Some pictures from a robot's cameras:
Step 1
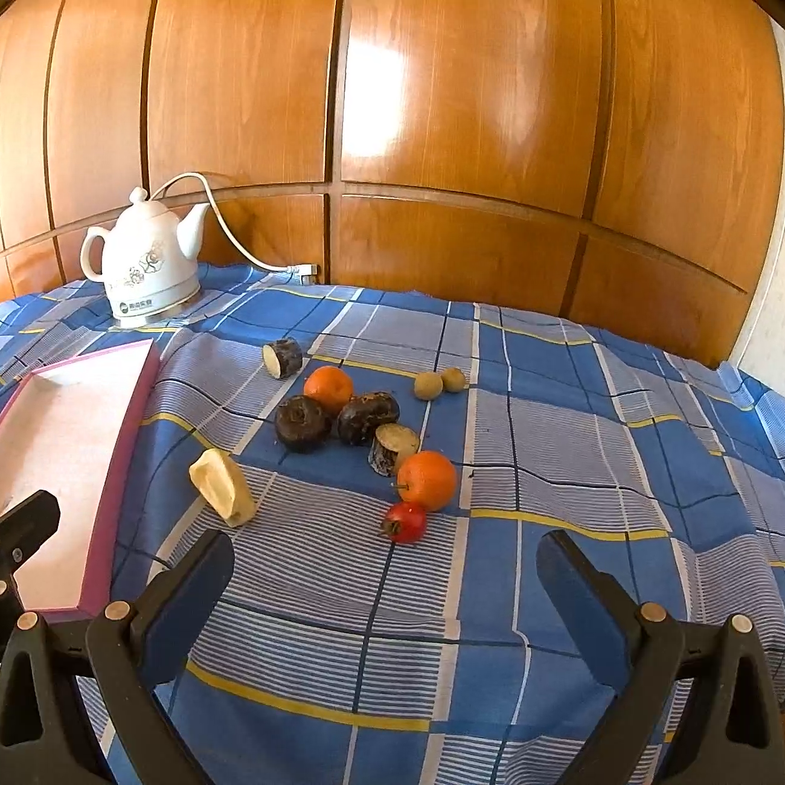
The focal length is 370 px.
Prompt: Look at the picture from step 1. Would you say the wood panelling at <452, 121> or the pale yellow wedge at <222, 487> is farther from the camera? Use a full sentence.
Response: As for the wood panelling at <452, 121> and the pale yellow wedge at <222, 487>, the farther away is the wood panelling.

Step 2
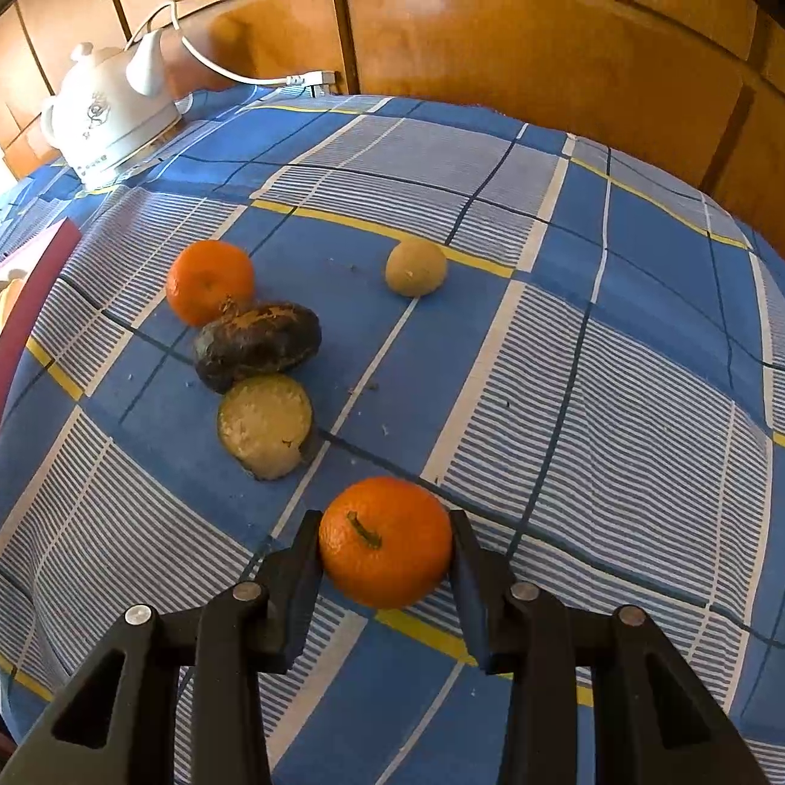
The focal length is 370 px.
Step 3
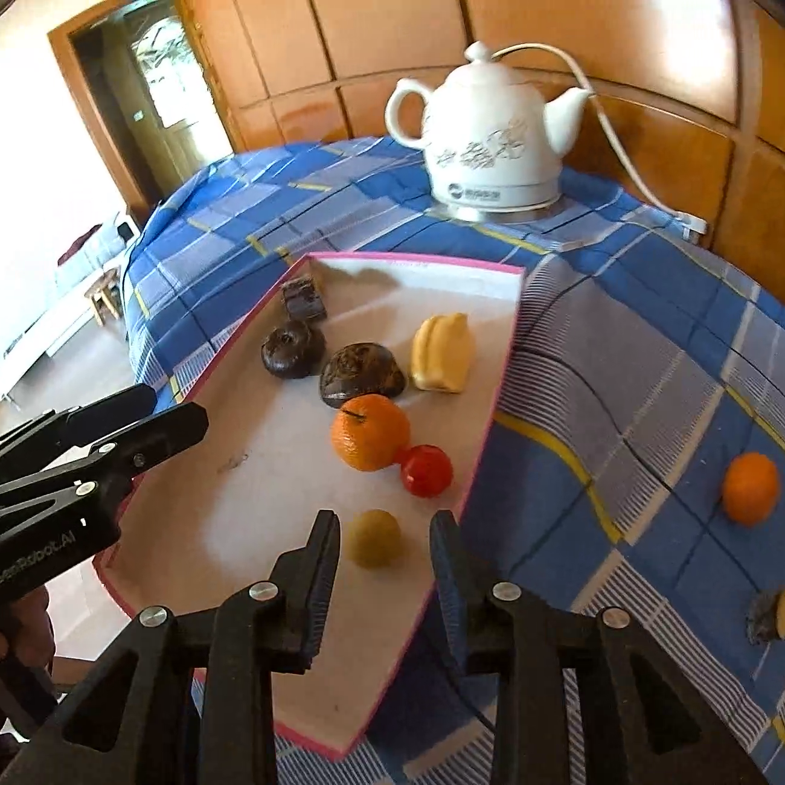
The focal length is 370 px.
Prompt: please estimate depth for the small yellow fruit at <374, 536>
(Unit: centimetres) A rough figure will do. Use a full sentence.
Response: From the lens, the small yellow fruit at <374, 536> is about 16 centimeters away.

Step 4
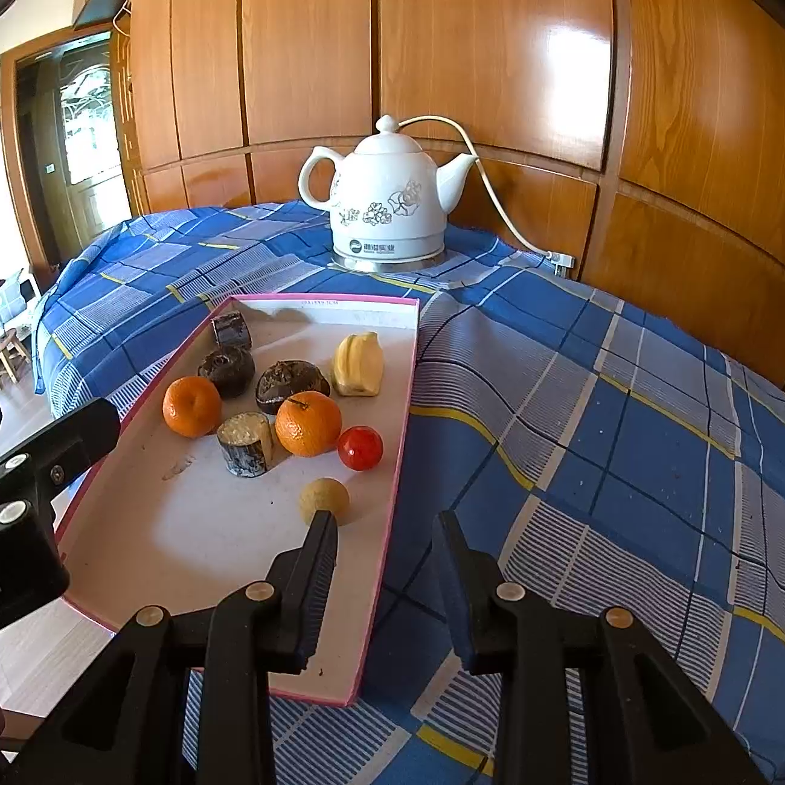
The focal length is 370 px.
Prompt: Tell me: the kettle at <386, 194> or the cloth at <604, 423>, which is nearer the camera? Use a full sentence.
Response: In the depth comparison of the kettle at <386, 194> and the cloth at <604, 423>, the closer one is the cloth.

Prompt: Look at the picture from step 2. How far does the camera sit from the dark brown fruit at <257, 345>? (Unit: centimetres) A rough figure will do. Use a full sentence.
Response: Looking through the camera, the dark brown fruit at <257, 345> is about 11 centimeters away.

